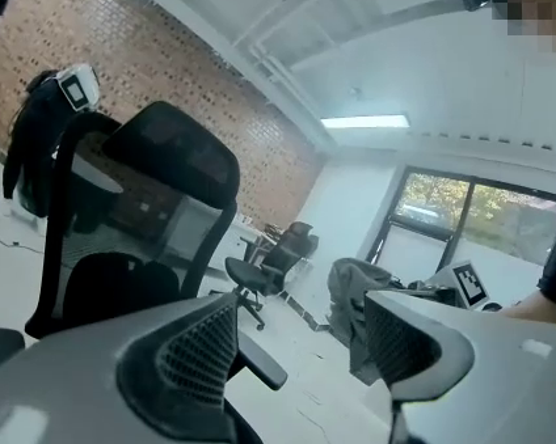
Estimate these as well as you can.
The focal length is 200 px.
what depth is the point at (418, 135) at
Looks like 216.0 centimetres.
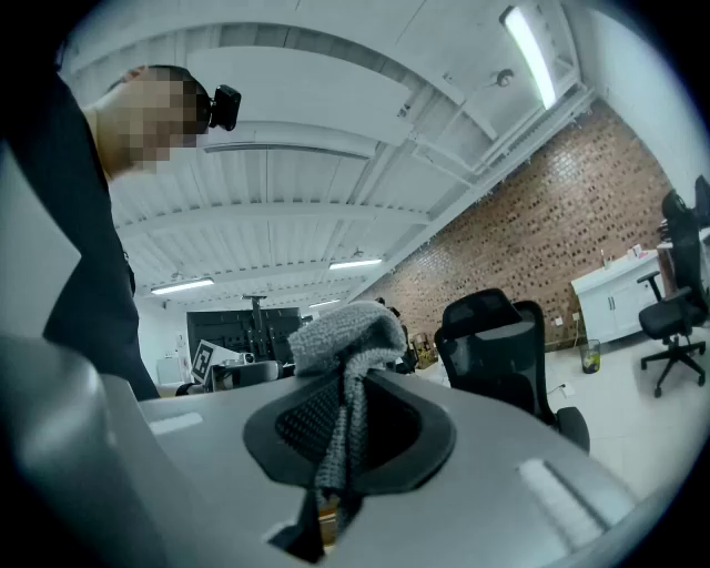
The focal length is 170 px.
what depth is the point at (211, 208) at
Looks like 153.6 centimetres.
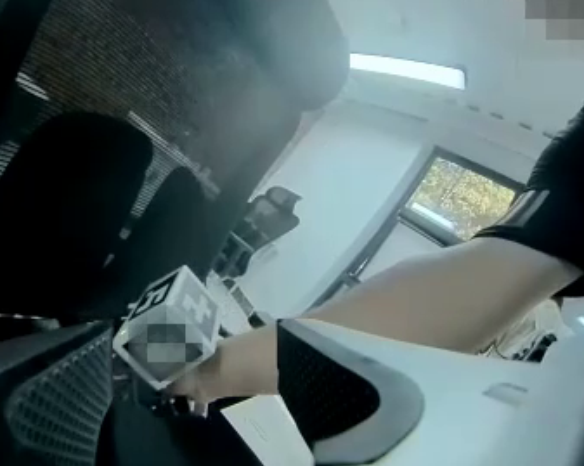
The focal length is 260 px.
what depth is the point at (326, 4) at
Looks like 34.7 centimetres.
